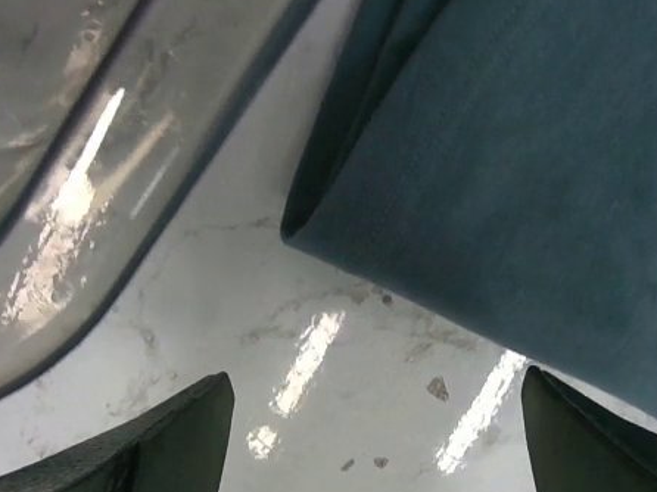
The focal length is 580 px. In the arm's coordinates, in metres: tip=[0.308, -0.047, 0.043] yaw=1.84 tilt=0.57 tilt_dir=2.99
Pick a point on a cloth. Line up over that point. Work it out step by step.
Cloth: at (581, 155)
Going straight down, the gripper lands at: (347, 338)
Gap right in the image ≈ 0.070 m
Gap up in the image ≈ 0.054 m
Image right, in the arm's axes = (cos(yaw), sin(yaw)) = (cos(1.84), sin(1.84)) = (-0.266, 0.964)
Image up, in the arm's axes = (-sin(yaw), cos(yaw)) = (-0.964, -0.266)
Move = gap right × image right + gap up × image up = 0.070 × (-0.266, 0.964) + 0.054 × (-0.964, -0.266) = (-0.071, 0.053) m
New position = tip + move = (0.308, -0.047) + (-0.071, 0.053) = (0.237, 0.006) m
Distance to move = √((-0.071)² + 0.053²) = 0.089 m
Already lined up (within 0.02 m)? 0.089 ≥ 0.02, so no
